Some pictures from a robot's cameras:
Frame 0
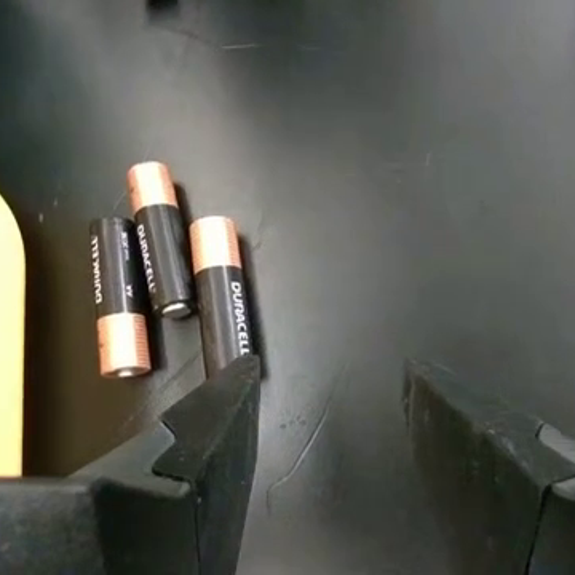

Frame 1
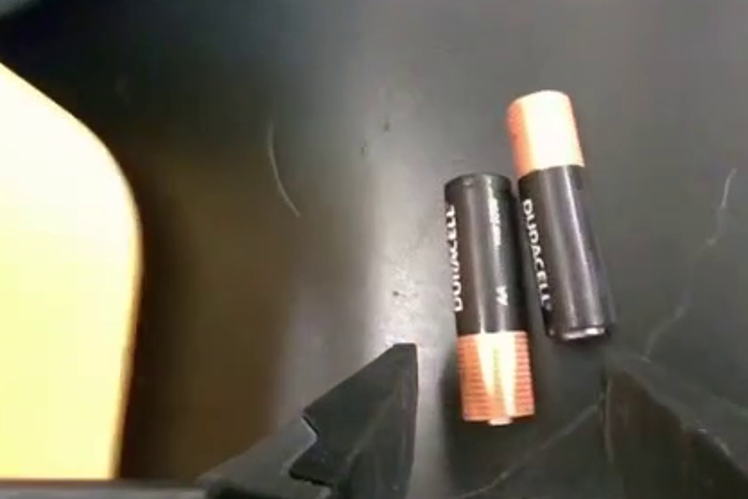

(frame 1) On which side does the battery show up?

right

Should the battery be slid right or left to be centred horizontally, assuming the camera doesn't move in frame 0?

right

